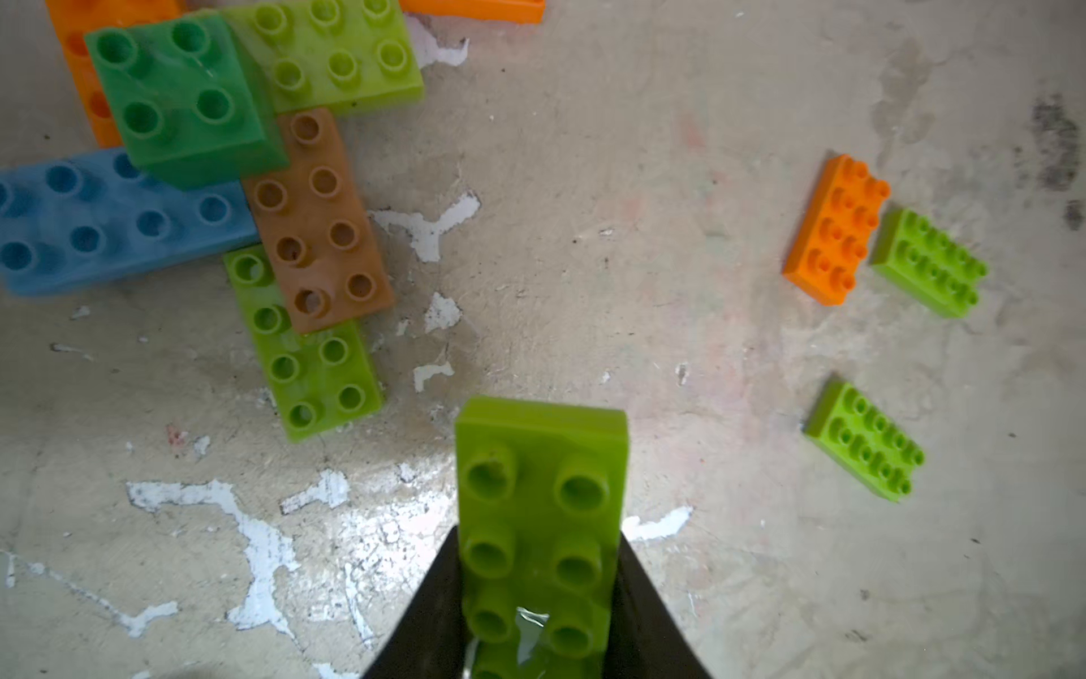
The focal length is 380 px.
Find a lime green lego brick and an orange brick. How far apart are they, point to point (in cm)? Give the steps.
Lime green lego brick: at (918, 258), depth ≈ 19.4 cm
Orange brick: at (827, 256), depth ≈ 18.1 cm
Offset in the image plane ≈ 5.7 cm
Depth offset = 19.4 - 18.1 = 1.3 cm
Straight-line distance = √(offset in the image plane² + depth offset²) = √(5.7² + 1.3²) = 5.8 cm
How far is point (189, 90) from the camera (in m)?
0.10
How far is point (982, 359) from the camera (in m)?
0.23
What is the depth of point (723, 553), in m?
0.18
